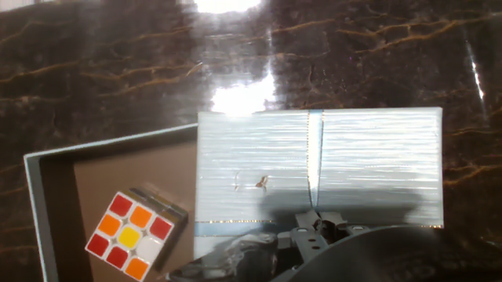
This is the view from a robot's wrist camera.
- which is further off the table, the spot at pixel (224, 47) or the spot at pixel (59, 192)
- the spot at pixel (59, 192)
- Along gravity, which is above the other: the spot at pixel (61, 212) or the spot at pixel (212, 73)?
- the spot at pixel (61, 212)
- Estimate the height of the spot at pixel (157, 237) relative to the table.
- approx. 0.058 m
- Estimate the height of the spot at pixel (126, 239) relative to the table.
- approx. 0.058 m
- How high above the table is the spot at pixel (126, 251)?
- approx. 0.058 m
